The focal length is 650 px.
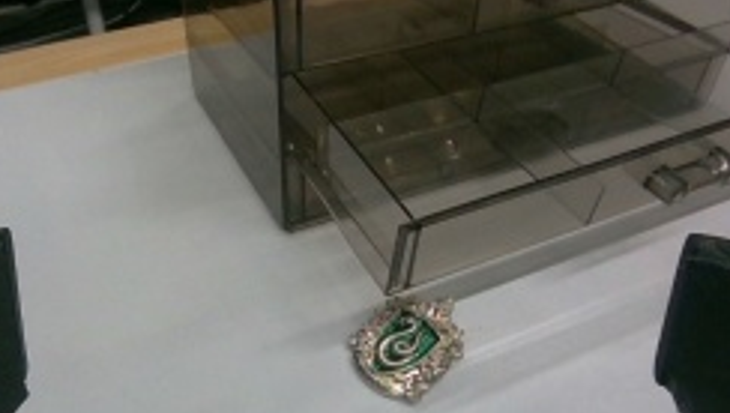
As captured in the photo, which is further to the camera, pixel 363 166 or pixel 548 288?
pixel 548 288

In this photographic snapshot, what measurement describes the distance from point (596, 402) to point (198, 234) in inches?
6.35

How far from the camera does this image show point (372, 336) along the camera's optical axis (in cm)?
22.5

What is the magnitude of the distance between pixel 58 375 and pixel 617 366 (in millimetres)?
191

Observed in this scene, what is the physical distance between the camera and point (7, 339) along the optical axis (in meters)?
0.077

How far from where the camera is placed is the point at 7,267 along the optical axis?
0.078 metres

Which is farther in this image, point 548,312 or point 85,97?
point 85,97

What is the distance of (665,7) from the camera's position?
304 mm

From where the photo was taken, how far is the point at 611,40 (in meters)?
0.308

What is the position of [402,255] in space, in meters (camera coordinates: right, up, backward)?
(0.010, -0.015, -0.197)

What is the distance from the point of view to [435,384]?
0.717 ft

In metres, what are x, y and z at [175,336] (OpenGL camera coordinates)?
(-0.069, -0.047, -0.226)

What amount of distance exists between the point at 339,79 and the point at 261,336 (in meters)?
0.104

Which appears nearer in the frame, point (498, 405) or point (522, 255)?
point (498, 405)

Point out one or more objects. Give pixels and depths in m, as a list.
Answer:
- green crest badge (408,348): 0.218 m

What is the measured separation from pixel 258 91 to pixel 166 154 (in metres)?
0.085

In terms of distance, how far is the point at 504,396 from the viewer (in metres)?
0.217

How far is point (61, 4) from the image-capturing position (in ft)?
6.403
